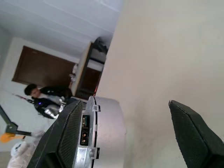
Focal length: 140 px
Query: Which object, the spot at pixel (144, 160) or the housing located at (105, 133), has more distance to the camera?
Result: the spot at pixel (144, 160)
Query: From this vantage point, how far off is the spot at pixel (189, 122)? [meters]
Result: about 0.077 metres
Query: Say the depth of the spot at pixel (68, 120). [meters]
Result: about 0.077 metres
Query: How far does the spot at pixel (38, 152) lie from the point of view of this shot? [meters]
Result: about 0.062 metres
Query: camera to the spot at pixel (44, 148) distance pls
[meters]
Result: about 0.062 metres
